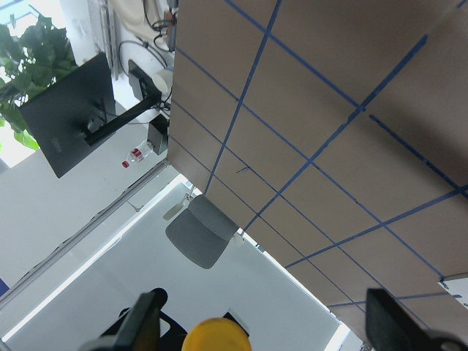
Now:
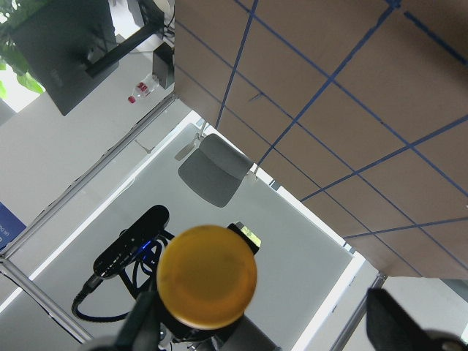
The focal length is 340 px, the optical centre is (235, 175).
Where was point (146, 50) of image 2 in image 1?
[143, 121]
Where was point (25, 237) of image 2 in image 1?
[6, 299]
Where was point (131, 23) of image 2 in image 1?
[130, 96]
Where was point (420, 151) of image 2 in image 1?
[391, 229]
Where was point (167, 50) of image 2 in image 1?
[162, 122]
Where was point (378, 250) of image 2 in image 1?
[361, 320]
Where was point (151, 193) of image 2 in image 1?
[137, 252]
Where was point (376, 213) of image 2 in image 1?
[357, 284]
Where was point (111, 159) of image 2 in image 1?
[101, 221]
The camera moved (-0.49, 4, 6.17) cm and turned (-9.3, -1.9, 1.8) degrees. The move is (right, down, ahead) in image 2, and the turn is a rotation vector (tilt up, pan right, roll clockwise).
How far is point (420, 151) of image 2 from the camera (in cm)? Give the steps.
Match in image 1: (391, 229)
Lens distortion: small
Corrected for the turn = (391, 229) rotated by (9.3, 1.9, -1.8) degrees = (404, 169)
Disparity in y = 169 - 151 = 18 px
Pixels from centre = 169 - 175 = -6 px
Depth = (focal length * move down - pixels from centre * move ahead) / disparity = (340 * 4 - (-6) * 6.17) / 18 = (1360 - (-37.02)) / 18 = 1397.02 / 18 = 77.6 cm
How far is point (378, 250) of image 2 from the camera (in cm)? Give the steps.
Match in image 1: (361, 320)
Lens distortion: small
Corrected for the turn = (361, 320) rotated by (9.3, 1.9, -1.8) degrees = (370, 256)
Disparity in x = 370 - 378 = -8 px, too small to triangulate
Depth by eye ~ 132.1 cm
